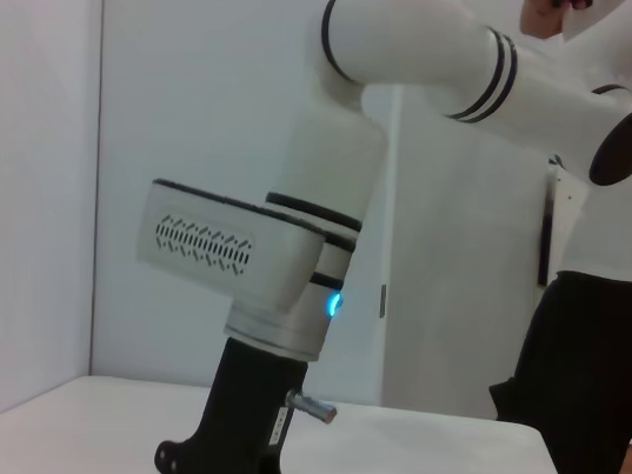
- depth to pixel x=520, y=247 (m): 1.884
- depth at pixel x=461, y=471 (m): 0.703
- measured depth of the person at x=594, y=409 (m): 0.954
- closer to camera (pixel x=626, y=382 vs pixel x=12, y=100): pixel x=12, y=100
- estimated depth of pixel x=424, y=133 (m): 1.860
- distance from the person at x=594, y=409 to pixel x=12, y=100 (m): 0.803
